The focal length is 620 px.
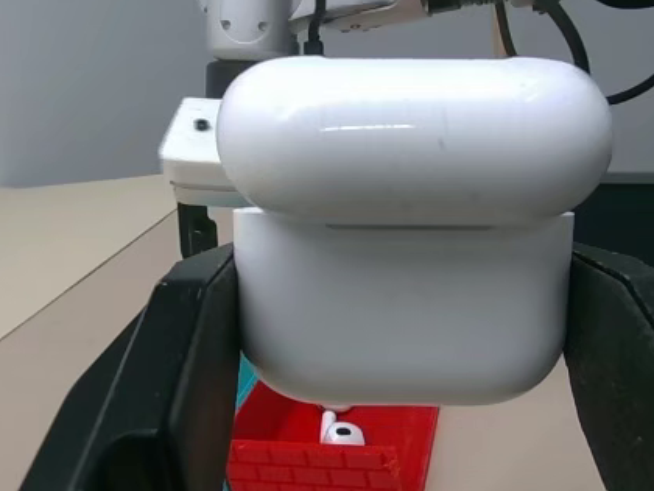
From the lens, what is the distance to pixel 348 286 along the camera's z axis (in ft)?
0.283

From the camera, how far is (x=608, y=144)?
0.242 feet

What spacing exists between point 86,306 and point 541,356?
0.417 meters

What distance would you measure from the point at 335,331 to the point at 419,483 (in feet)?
0.525

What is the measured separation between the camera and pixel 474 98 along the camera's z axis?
7.1 centimetres

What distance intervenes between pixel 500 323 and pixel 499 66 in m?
0.035

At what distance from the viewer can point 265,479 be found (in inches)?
8.90

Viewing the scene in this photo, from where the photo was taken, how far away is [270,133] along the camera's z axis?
72mm

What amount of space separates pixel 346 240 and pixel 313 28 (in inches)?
9.01

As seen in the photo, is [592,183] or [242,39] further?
[242,39]

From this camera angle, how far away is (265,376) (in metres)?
0.093

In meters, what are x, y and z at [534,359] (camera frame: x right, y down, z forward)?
(0.030, 0.016, 0.087)

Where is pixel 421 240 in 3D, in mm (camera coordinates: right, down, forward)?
(13, -1, 84)

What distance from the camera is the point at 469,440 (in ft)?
0.821

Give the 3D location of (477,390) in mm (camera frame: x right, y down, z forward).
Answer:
(22, 21, 89)

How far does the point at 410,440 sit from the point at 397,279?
0.605 feet

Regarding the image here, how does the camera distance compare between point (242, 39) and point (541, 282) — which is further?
point (242, 39)

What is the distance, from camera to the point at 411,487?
8.80 inches

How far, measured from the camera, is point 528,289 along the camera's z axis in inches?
3.32

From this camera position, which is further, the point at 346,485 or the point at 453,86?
the point at 346,485

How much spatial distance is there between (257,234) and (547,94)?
42mm
